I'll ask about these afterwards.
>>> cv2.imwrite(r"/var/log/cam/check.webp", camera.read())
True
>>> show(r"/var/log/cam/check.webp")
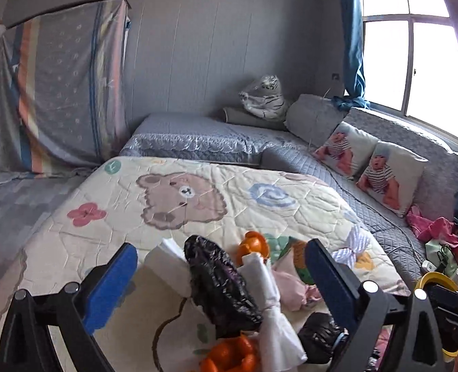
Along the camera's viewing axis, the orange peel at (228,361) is 6.2 inches out.
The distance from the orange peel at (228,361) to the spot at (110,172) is 21.2 inches.
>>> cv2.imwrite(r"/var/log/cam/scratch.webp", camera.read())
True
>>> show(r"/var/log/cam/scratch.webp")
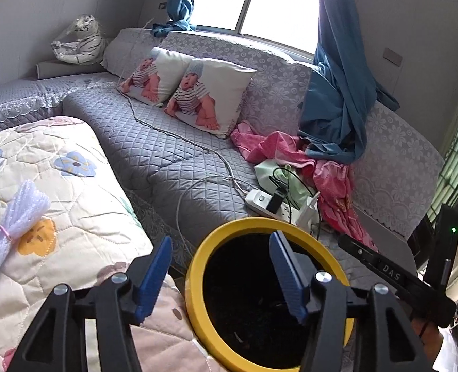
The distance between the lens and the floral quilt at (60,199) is 8.5 inches.
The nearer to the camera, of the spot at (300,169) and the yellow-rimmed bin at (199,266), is the yellow-rimmed bin at (199,266).
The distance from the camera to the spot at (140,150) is 24.6 inches.
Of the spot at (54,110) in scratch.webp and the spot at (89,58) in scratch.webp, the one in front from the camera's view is the spot at (54,110) in scratch.webp.
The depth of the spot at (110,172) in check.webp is 20.5 inches.
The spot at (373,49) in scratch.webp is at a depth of 32.4 inches.
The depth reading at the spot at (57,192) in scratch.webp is 8.8 inches.
